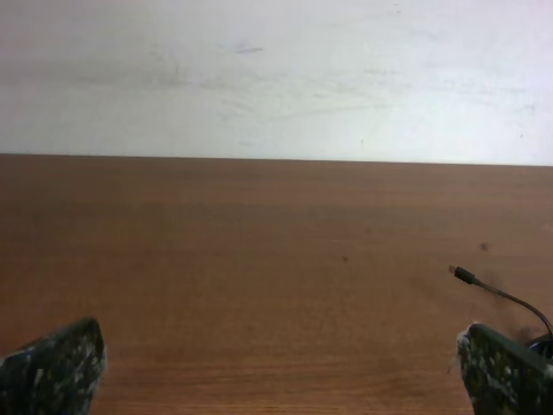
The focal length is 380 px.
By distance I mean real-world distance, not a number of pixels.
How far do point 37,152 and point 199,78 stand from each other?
1.002 ft

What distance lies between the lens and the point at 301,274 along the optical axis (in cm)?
37.4

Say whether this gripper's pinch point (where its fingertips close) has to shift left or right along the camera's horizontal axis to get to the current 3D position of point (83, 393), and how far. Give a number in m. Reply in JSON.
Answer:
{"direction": "left", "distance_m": 0.047}

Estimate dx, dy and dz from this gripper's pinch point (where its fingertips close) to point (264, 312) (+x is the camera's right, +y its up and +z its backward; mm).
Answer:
(-13, -58, -233)

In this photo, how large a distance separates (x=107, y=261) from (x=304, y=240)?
0.686 feet

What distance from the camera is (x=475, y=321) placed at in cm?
32.1

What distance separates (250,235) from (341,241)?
0.10 meters

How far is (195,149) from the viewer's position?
24.58 inches

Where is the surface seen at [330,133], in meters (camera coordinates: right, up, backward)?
(0.088, 0.121, -0.606)

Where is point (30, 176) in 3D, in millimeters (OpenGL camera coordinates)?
(-355, 44, -551)

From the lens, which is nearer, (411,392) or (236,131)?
(411,392)

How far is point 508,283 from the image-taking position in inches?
14.38

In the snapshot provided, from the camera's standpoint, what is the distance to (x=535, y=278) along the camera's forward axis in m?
0.37

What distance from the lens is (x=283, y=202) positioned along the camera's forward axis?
501mm

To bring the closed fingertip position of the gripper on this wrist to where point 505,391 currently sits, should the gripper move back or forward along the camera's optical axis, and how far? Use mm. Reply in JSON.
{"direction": "back", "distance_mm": 17}

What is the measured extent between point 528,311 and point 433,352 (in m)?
0.11

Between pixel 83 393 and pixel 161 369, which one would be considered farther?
pixel 161 369

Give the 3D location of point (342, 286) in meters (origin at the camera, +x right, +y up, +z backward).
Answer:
(0.064, -0.076, -0.359)

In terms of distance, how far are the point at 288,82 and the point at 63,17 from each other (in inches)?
12.83

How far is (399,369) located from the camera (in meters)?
0.28

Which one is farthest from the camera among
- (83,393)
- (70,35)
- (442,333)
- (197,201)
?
(70,35)

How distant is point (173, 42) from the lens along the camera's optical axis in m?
0.54

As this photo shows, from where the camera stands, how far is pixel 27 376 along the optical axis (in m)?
0.07

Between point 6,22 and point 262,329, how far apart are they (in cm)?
56.0

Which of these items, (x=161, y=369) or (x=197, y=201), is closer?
(x=161, y=369)

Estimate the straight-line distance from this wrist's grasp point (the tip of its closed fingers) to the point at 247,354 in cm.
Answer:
21.3

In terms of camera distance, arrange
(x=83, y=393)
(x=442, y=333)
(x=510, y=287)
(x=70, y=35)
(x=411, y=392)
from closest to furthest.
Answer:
(x=83, y=393), (x=411, y=392), (x=442, y=333), (x=510, y=287), (x=70, y=35)
